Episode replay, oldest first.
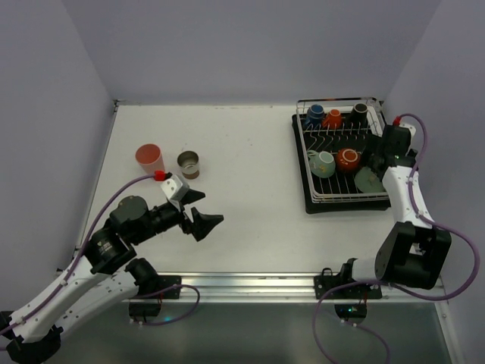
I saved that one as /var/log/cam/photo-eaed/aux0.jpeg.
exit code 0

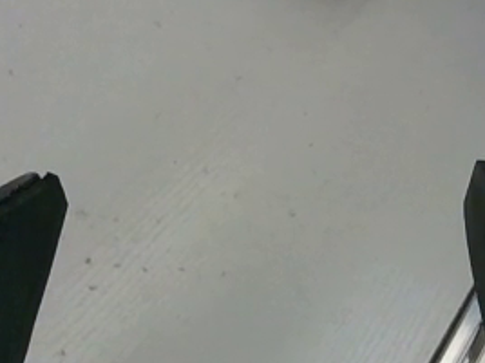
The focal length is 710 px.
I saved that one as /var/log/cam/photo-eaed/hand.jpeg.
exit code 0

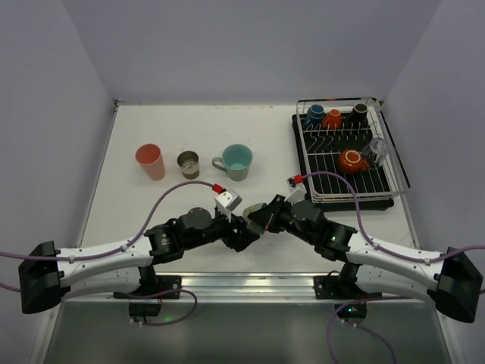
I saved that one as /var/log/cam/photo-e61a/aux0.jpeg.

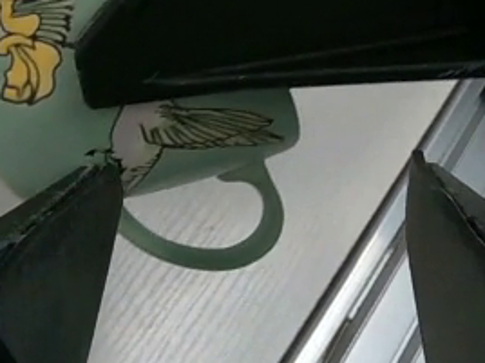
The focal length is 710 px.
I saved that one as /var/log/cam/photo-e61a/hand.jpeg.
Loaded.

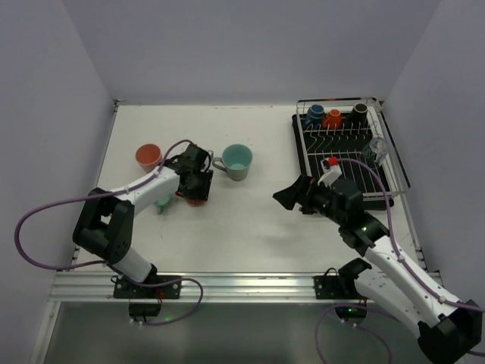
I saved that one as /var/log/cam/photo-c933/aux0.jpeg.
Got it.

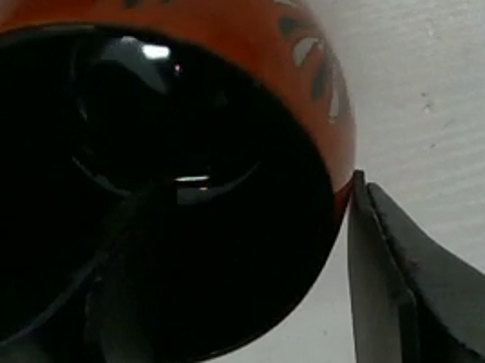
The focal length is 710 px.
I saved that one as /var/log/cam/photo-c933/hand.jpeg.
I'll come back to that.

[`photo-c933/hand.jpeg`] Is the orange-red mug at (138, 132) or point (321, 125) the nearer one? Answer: point (321, 125)
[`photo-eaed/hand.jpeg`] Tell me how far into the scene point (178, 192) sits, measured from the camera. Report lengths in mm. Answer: 432mm
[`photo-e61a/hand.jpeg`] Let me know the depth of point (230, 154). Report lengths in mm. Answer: 156mm
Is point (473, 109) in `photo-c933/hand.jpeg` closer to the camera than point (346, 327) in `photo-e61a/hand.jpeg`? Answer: yes
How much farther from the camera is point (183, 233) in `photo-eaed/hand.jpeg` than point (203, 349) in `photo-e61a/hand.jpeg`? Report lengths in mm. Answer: 129mm
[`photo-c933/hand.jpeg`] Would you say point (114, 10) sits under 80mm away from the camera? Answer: no
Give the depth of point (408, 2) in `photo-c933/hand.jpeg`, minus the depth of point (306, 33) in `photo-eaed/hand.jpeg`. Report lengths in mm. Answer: -335mm
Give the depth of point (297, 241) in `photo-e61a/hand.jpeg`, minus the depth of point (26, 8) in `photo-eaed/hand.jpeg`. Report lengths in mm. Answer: -152mm
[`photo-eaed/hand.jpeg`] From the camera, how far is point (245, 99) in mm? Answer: 465mm
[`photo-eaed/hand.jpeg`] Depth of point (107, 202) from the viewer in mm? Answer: 423mm
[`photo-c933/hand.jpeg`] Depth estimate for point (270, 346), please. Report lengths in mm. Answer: 224mm
